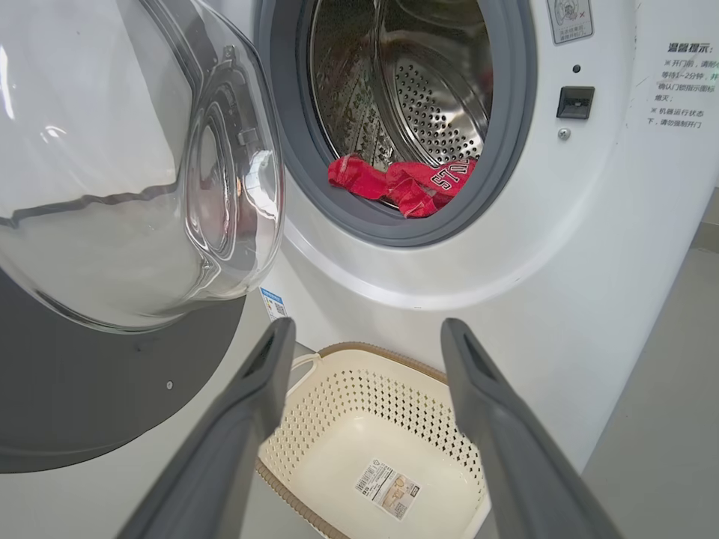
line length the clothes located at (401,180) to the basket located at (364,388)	32 centimeters
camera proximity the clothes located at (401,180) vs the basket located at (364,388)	the clothes
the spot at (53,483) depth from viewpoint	56 centimeters
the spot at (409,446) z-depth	54 centimeters
